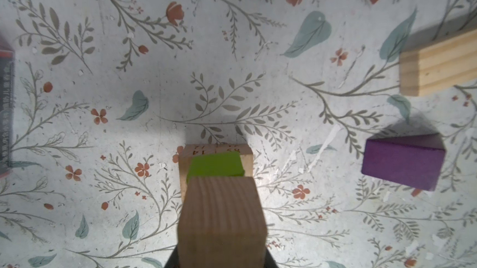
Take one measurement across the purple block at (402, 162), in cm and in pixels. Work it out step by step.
True size ≈ 3.4 cm
Endpoints: (398, 183), (408, 136)
Size in pixels = √((408 - 398)² + (183 - 136)²) = 48 px
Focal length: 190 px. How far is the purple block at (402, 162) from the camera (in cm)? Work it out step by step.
Depth = focal length · true size / size in pixels = 190 · 3.4 / 48 = 13.5 cm
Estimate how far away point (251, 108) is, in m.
0.14
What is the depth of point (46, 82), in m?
0.13
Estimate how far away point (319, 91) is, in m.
0.14
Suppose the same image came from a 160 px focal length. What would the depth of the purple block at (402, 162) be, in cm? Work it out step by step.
Depth = focal length · true size / size in pixels = 160 · 3.4 / 48 = 11.3 cm
